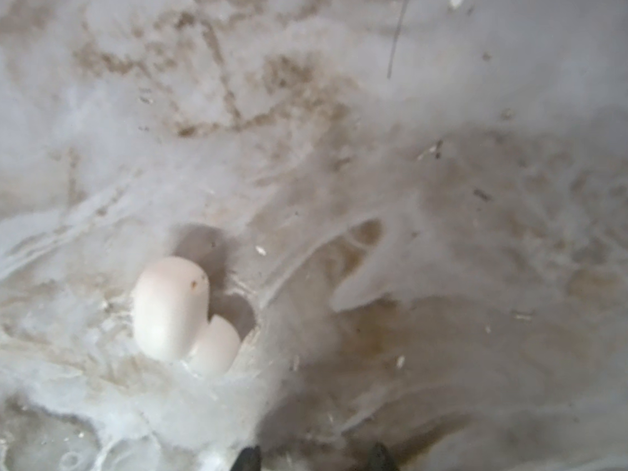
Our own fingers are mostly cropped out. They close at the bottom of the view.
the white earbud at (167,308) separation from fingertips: 0.053 metres.
